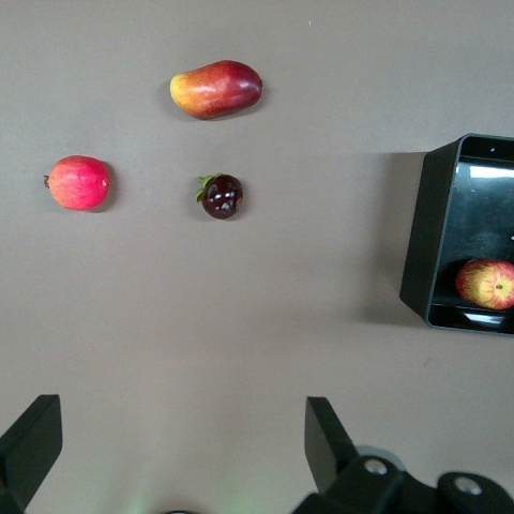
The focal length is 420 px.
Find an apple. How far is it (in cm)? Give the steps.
Location: (492, 283)
Edge pixels: (490, 259), (490, 310)
Apparent size = 310 - 259 = 51 px
Real size ~ 6.8 cm
Distance from the camera = focal length * real size / apparent size = 420 * 6.8 / 51 = 56.0 cm
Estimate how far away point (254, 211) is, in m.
0.608
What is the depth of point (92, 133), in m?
0.597
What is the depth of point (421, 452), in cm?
66.1
